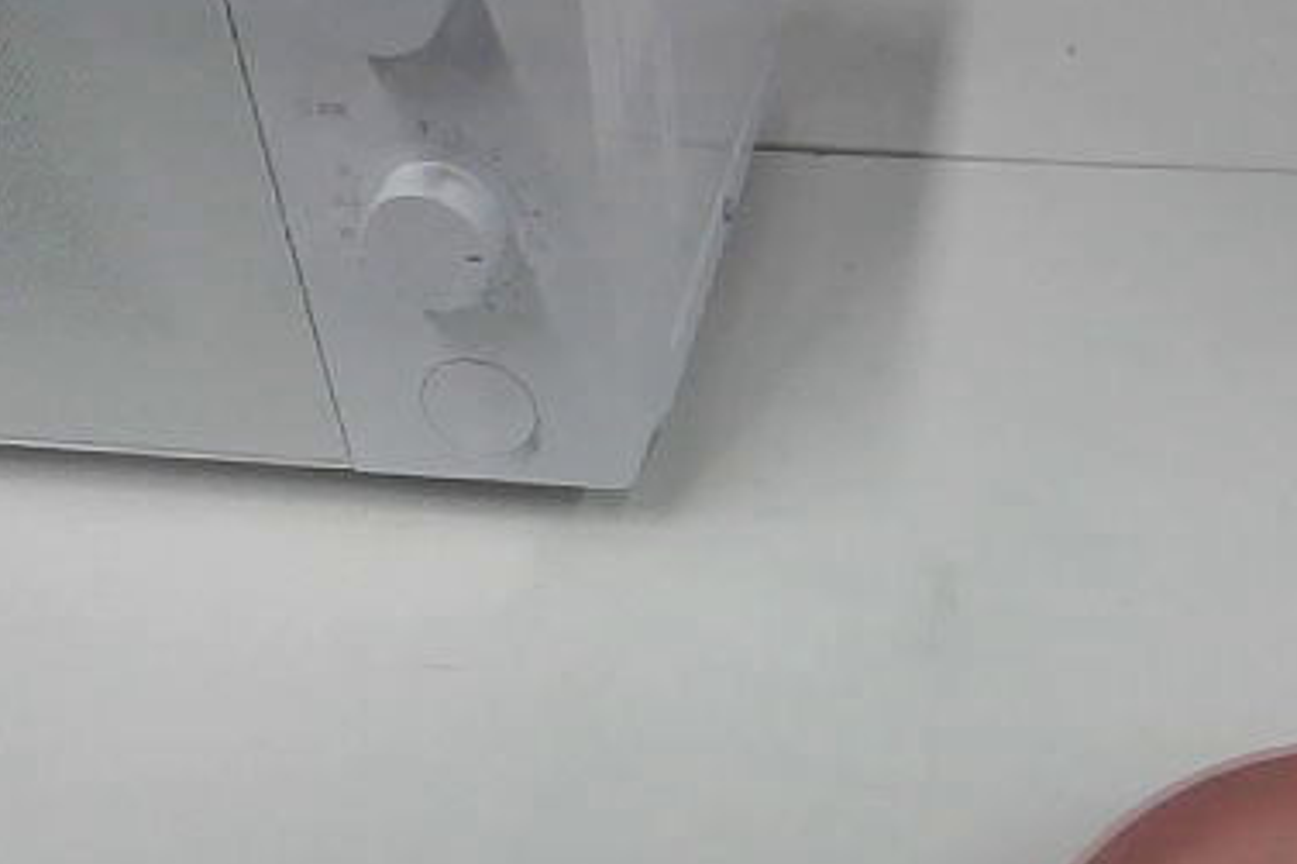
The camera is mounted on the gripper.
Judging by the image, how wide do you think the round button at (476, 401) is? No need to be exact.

Just about 4 centimetres.

